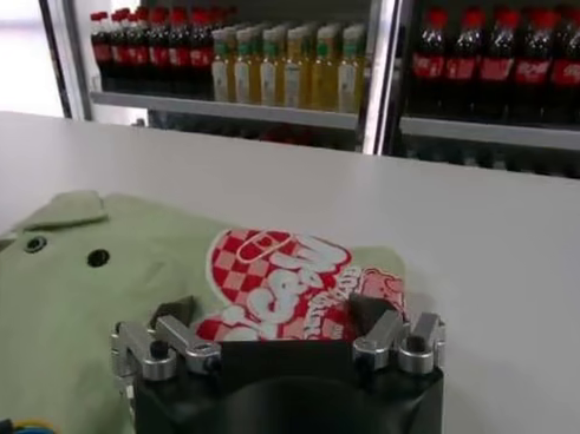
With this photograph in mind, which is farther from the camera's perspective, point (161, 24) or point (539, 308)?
point (161, 24)

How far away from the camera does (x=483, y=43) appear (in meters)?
0.912

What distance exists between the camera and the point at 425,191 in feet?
1.393

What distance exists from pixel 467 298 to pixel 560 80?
822 mm

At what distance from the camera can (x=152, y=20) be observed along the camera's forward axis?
1.135 meters

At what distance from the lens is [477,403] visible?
20.2 centimetres

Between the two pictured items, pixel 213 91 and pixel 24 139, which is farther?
pixel 213 91

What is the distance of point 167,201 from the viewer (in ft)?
1.288

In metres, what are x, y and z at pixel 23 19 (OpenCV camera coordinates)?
(-1.417, -1.049, 1.985)

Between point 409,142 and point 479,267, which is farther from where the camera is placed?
point 409,142

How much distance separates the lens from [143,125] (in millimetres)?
1446

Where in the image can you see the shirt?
(60,319)

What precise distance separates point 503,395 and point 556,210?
0.848 feet

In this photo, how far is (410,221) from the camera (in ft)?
1.212

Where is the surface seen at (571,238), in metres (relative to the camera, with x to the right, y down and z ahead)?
(0.240, 0.019, 0.349)

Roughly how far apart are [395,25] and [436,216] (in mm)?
592

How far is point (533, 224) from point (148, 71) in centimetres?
112.7

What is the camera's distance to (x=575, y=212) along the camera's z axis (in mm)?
391
